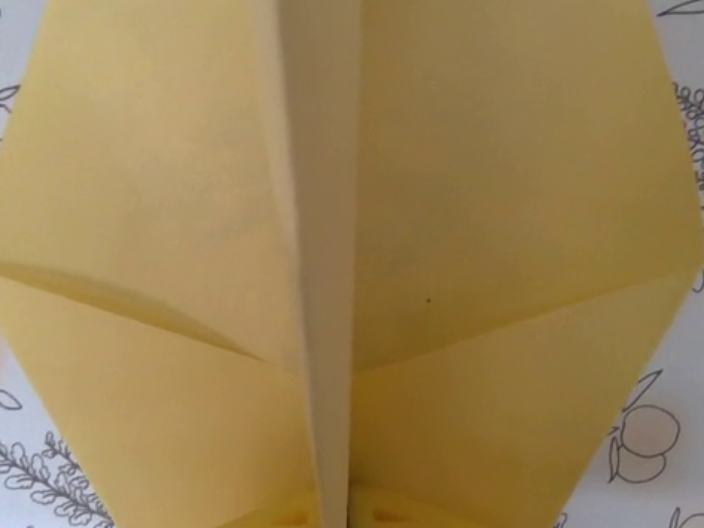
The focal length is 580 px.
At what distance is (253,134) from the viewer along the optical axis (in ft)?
0.27

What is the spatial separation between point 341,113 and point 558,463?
0.06 metres

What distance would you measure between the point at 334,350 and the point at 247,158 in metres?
0.03

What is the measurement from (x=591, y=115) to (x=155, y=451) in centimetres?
8.2

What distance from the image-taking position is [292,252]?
0.09 meters

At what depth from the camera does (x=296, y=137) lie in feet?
0.28

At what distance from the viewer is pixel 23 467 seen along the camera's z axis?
0.09 metres

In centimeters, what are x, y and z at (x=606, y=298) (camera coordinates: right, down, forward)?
(3.8, 0.5, 8.8)

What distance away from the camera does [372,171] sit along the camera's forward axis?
0.08m

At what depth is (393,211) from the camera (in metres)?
0.09

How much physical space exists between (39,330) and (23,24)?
44 millimetres

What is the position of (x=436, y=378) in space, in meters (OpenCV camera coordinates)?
(0.013, 0.017, 0.086)

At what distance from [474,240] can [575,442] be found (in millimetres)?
36

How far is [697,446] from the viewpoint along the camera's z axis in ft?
0.30

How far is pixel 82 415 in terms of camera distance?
0.09m

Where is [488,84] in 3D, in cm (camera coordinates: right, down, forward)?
(1.9, -2.5, 8.3)

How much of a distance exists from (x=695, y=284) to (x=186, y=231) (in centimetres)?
7.7

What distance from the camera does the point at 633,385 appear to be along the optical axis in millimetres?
91
